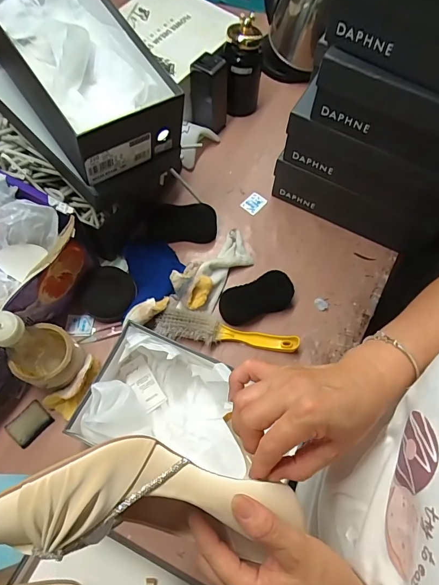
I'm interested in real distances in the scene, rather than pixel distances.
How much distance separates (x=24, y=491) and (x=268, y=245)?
57.5 cm

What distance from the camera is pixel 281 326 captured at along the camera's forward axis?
0.639 metres

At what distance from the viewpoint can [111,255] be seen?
2.225ft

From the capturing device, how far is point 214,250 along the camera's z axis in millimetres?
717

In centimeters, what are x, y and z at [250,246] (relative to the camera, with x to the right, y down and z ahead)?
(5.8, -7.9, 71.2)

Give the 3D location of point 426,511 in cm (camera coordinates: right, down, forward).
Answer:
(12.8, 13.6, 21.8)

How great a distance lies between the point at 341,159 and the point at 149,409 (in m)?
0.488

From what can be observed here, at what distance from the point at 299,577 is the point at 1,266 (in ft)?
1.809

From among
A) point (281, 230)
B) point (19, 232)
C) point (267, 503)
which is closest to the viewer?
point (267, 503)

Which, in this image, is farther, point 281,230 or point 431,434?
point 281,230

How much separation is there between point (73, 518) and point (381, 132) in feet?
1.880

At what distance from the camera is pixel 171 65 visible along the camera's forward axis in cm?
74.4

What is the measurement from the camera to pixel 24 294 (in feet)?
1.702

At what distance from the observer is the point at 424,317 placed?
1.096ft

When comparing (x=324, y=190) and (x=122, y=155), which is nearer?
(x=122, y=155)

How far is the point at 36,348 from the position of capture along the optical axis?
509 mm

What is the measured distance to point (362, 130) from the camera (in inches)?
22.09

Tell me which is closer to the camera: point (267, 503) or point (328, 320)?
point (267, 503)

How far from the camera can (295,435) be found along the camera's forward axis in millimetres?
260

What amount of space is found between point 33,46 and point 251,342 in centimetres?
53.6

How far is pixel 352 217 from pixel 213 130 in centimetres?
33.7

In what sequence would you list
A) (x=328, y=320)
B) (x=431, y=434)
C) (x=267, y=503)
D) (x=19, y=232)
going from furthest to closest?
1. (x=328, y=320)
2. (x=19, y=232)
3. (x=267, y=503)
4. (x=431, y=434)

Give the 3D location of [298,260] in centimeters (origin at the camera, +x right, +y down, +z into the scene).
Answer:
(14.5, -5.4, 70.1)
